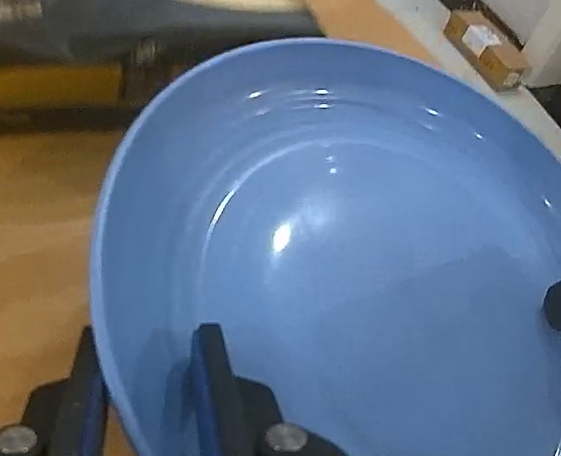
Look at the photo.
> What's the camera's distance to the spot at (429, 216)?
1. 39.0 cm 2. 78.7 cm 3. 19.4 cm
3
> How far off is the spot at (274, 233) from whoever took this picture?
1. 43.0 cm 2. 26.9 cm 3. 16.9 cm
3
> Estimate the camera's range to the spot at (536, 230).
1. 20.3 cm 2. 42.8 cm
1
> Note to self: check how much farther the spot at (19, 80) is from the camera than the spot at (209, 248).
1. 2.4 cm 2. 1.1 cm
1
